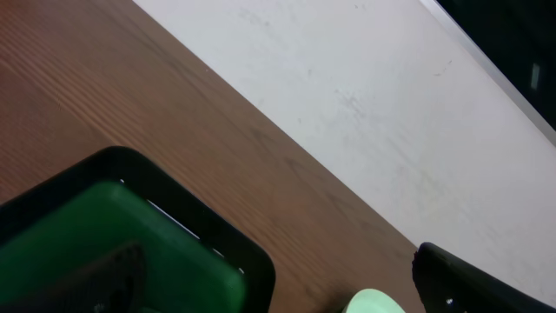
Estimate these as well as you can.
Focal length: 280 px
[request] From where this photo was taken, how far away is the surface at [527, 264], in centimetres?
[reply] 71.2 cm
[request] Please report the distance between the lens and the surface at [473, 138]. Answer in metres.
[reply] 0.595 m
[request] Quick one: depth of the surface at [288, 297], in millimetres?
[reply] 315 mm
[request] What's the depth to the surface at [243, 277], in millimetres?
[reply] 281 mm
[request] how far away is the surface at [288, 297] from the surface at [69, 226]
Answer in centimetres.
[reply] 22.4 cm
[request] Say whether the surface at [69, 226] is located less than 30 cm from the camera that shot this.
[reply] yes
